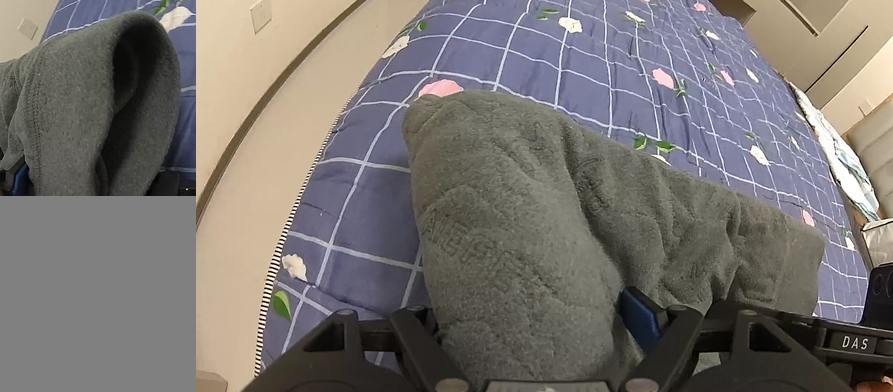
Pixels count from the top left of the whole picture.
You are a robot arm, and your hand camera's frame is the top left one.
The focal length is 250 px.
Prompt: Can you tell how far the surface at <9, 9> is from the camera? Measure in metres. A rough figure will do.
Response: 1.17

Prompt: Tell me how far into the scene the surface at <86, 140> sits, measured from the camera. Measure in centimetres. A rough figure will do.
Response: 8

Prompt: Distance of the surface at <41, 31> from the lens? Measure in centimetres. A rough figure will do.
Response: 130

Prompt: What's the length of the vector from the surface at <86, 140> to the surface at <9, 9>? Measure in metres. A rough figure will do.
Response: 1.27

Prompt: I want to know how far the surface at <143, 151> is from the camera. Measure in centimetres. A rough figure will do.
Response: 9

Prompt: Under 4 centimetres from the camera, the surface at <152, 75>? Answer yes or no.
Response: No

